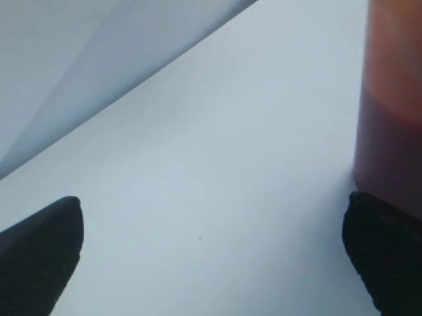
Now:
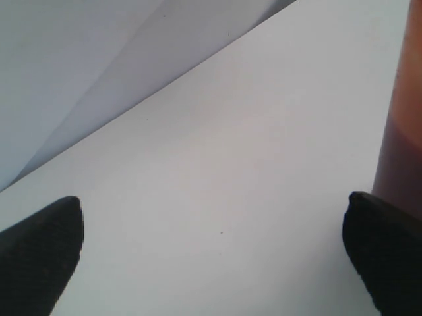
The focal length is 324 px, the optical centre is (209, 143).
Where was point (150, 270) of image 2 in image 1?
[120, 283]
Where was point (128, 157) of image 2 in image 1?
[100, 161]
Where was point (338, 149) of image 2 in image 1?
[321, 143]
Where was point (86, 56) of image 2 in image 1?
[47, 53]
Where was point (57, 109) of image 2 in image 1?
[19, 112]
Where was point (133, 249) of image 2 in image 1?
[102, 261]
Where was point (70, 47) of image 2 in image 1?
[28, 44]
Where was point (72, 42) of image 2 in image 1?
[30, 39]
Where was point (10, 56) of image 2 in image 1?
out of view
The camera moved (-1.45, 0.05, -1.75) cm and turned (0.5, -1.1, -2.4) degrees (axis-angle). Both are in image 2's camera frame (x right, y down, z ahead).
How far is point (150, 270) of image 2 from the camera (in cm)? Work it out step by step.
Match in image 1: (120, 283)
Lens distortion: small
Without the rotation = (120, 283) rotated by (-0.5, 1.1, 2.4) degrees = (121, 282)
Disparity in x = 121 - 150 = -29 px
Pixels from centre = 121 - 209 = -88 px
Depth = (focal length · move right - pixels from centre · move ahead) / disparity = (324 · (-1.45) - (-88) · (-1.75)) / (-29) = (-469.8 - 154) / (-29) = -623.8 / (-29) = 21.5 cm
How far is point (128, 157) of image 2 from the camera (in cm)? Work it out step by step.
Match in image 1: (100, 161)
Lens distortion: small
Without the rotation = (100, 161) rotated by (-0.5, 1.1, 2.4) degrees = (106, 159)
Disparity in x = 106 - 128 = -22 px
Pixels from centre = 106 - 209 = -103 px
Depth = (focal length · move right - pixels from centre · move ahead) / disparity = (324 · (-1.45) - (-103) · (-1.75)) / (-22) = (-469.8 - 180.25) / (-22) = -650.05 / (-22) = 29.5 cm
